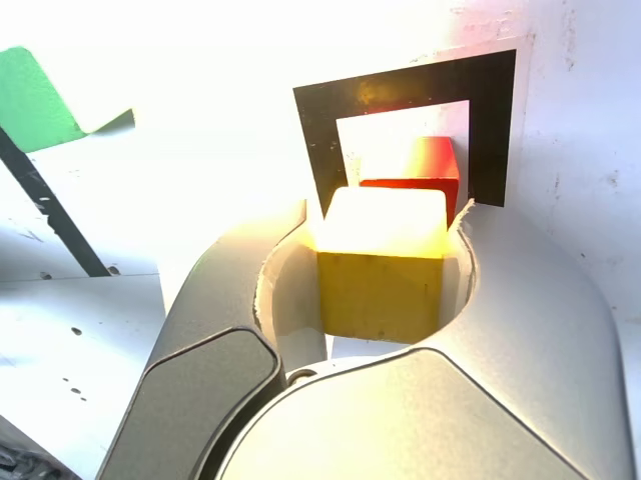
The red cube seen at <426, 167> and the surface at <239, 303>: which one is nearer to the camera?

The surface at <239, 303>

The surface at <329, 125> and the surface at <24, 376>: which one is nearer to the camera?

The surface at <329, 125>

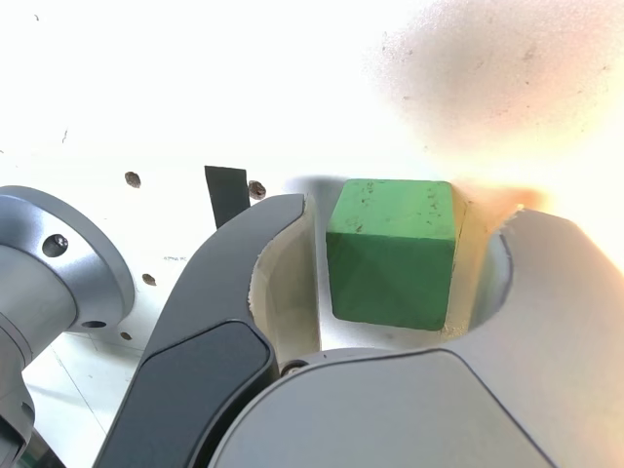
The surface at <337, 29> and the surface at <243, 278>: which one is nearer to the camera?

The surface at <243, 278>

